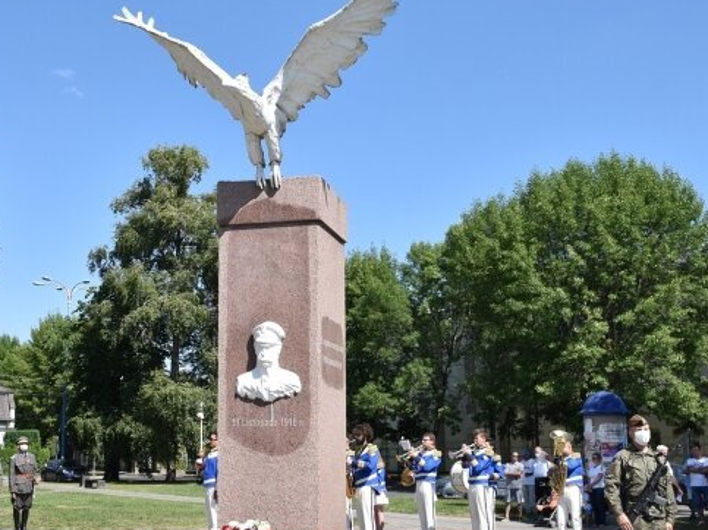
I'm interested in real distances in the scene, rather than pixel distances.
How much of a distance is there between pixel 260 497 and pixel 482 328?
31792 millimetres

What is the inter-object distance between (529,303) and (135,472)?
37.2 metres

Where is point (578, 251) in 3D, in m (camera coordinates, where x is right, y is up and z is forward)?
(8.57, 0.52, 36.09)

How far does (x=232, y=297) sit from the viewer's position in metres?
10.3

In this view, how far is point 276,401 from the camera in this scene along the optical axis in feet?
32.2

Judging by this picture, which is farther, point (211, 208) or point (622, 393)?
point (211, 208)

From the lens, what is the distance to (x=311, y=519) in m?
9.51

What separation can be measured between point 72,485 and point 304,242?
37922 millimetres

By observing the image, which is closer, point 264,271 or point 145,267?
point 264,271

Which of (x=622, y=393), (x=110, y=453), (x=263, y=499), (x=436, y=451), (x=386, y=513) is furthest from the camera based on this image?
(x=110, y=453)

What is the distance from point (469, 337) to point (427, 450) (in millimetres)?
32893

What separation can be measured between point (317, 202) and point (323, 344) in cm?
155

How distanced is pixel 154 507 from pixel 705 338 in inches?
809

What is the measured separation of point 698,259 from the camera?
116ft

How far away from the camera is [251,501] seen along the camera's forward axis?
380 inches

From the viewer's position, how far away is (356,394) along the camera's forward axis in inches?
1854

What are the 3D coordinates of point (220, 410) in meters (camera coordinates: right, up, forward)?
(-1.44, -1.57, 9.95)

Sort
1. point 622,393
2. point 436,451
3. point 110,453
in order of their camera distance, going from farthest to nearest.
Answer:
point 110,453 → point 622,393 → point 436,451

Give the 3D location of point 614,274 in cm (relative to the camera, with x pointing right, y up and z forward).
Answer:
(959, -36, 3472)

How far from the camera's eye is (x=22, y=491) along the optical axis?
53.2 feet

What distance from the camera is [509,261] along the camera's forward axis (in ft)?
120

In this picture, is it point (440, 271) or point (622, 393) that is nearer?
point (622, 393)

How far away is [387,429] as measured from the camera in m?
49.8
